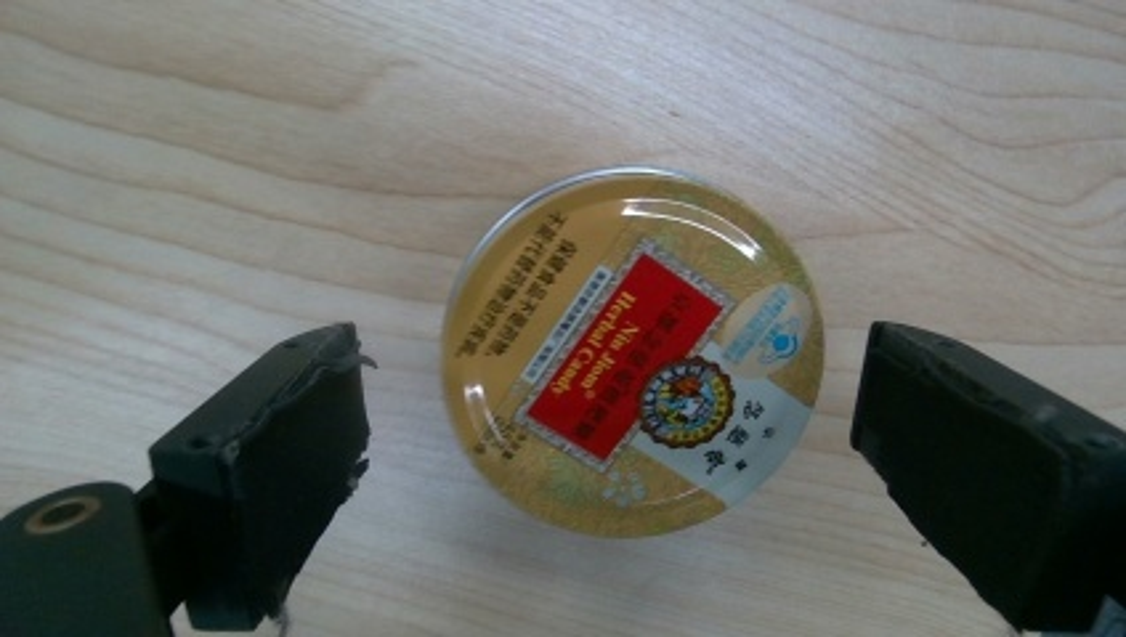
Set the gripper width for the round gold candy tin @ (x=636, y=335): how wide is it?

About 6.8 centimetres.

